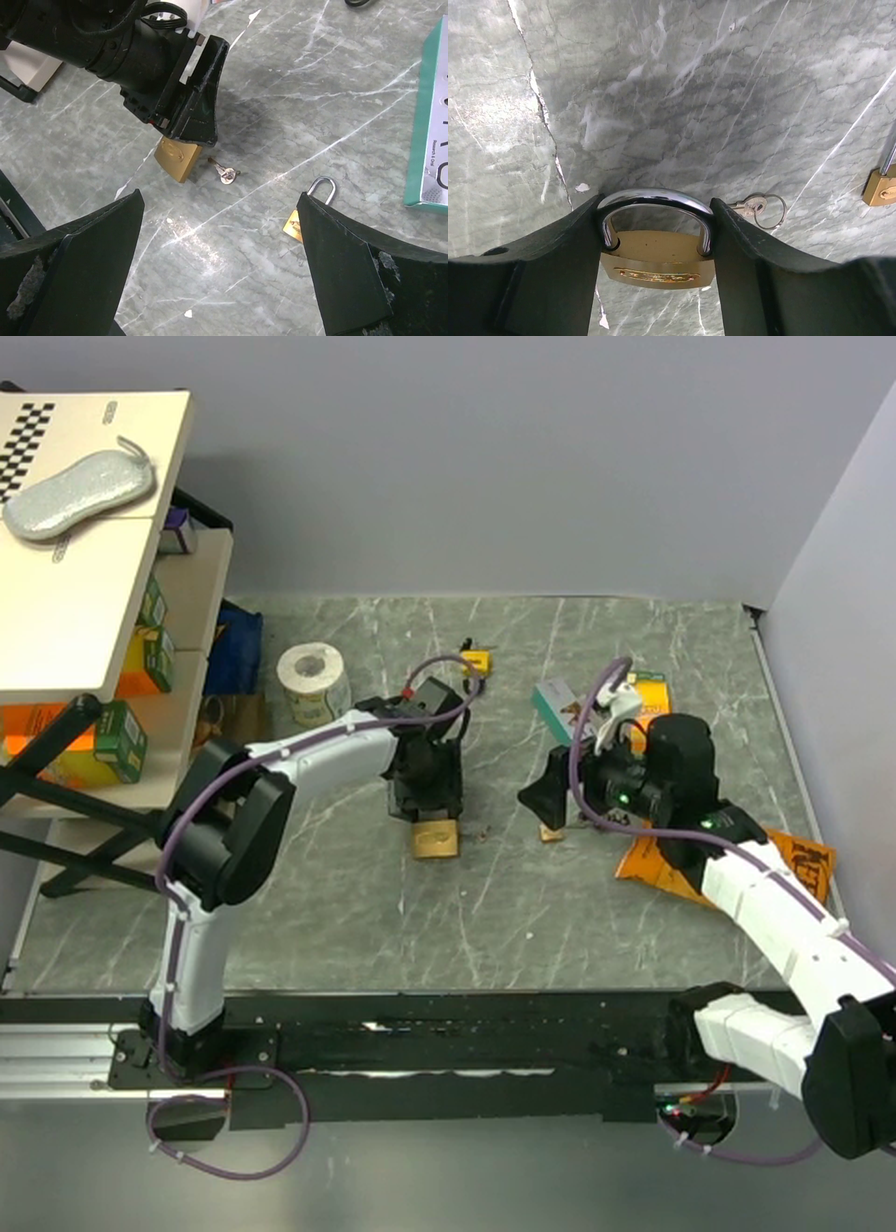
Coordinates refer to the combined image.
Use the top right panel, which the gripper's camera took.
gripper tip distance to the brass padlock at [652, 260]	3.1 centimeters
